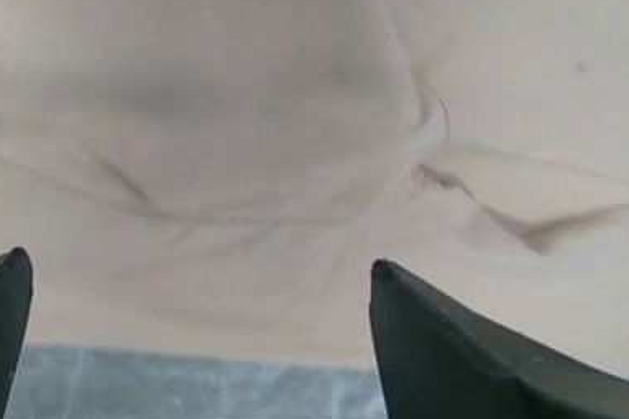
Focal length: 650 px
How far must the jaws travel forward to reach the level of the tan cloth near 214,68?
Around 0.11 m to go.
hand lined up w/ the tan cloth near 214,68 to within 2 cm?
no
